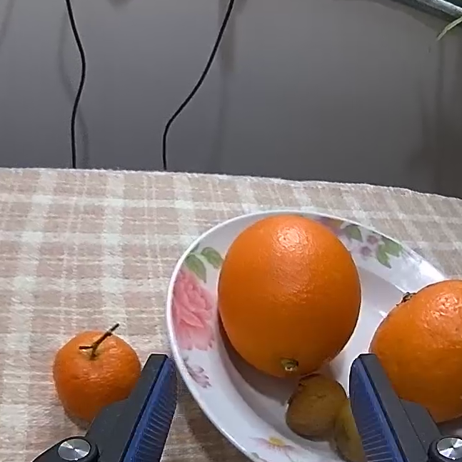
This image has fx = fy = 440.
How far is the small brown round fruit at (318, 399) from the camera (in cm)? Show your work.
True size ≈ 2.8 cm
Edge pixels: (302, 436), (329, 377)
Apparent size = √((329 - 302)² + (436 - 377)²) = 65 px
Distance from the camera = focal length · true size / apparent size = 440 · 2.8 / 65 = 19.0 cm
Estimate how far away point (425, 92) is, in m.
0.556
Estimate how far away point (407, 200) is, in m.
0.406
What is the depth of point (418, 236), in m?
0.358
